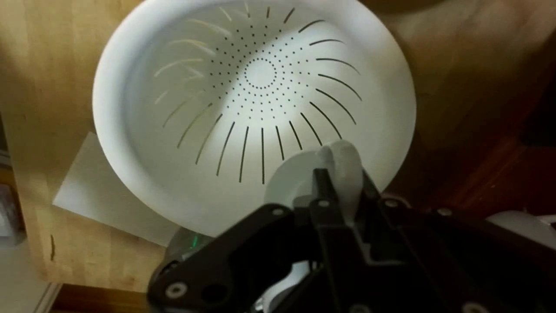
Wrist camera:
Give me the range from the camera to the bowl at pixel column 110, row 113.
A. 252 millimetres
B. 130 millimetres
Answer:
A
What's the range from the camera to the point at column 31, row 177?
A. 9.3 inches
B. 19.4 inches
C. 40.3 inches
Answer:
B
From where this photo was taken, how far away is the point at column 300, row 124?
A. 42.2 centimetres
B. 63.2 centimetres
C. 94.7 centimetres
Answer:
A
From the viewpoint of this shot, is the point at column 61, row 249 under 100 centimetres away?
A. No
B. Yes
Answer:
B
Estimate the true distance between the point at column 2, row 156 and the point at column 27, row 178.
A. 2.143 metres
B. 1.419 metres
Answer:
B
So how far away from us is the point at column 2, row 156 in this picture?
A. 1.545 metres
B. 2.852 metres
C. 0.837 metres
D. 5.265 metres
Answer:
A
